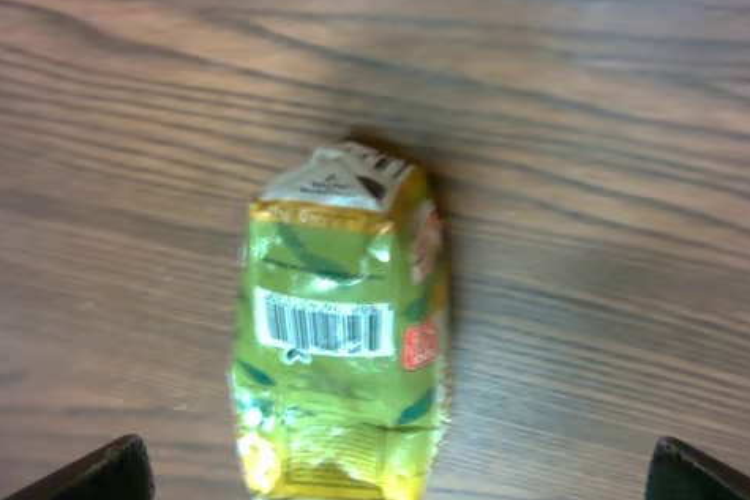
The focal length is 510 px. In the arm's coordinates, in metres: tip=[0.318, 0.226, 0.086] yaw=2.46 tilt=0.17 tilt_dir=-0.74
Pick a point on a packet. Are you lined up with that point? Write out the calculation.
Packet: pixel (340, 376)
Where the gripper would land: (430, 320)
Offset right in the picture: about -0.023 m
Offset up in the picture: about -0.014 m
Picture right, in the arm's axes = (cos(yaw), sin(yaw)) = (cos(2.46), sin(2.46)) = (-0.777, 0.630)
Picture up, in the arm's axes = (-sin(yaw), cos(yaw)) = (-0.630, -0.777)
Move = offset right * picture right + offset up * picture up = -0.023 * (-0.777, 0.630) + (-0.014) * (-0.630, -0.777) = (0.027, -0.004) m
Target = tip + move = (0.318, 0.226) + (0.027, -0.004) = (0.345, 0.222) m
Distance to move = sqrt(0.027^2 + (-0.004)^2) = 0.027 m
Lined up (within 0.02 m)? 0.027 >= 0.02, so no
